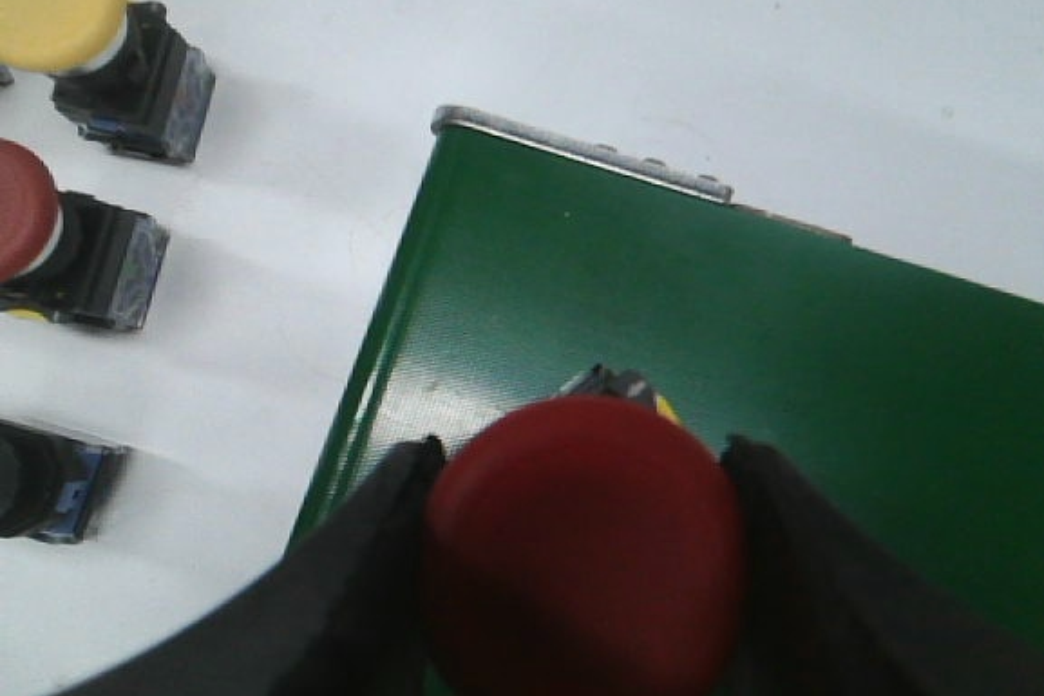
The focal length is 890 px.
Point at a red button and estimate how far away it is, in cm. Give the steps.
Pixel: (585, 548)
Endpoints: (422, 573), (744, 573)
Apparent span = 744 - 422 = 322 px
True span ≈ 3.6 cm
Distance from the camera = focal length · true span / apparent span = 890 · 3.6 / 322 = 10.0 cm
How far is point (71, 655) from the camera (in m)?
0.265
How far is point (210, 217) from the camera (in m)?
0.291
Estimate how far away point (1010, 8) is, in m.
0.319
